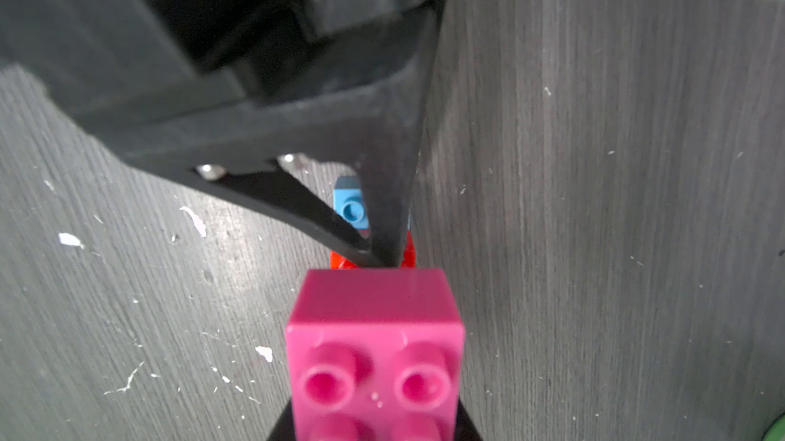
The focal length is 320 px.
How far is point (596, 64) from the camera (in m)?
0.133
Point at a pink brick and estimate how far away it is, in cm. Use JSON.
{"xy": [376, 331], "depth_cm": 5.5}
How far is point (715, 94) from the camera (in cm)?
13.9
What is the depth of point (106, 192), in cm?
14.2
